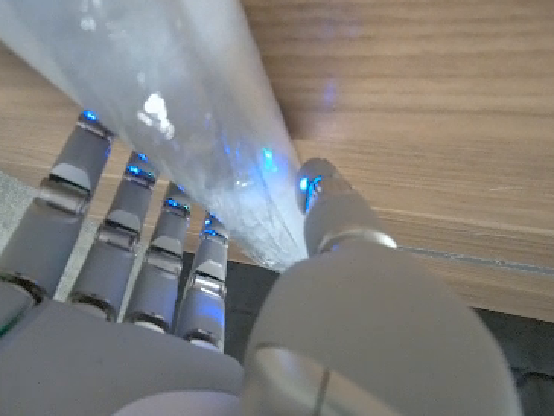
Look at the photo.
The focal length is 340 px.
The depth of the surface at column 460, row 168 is 14.9 cm.
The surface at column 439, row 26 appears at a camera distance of 9.2 cm.
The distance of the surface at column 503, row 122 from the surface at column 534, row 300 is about 28.7 cm.
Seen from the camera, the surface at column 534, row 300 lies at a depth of 34.2 cm.
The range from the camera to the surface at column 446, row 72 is 10.5 cm.
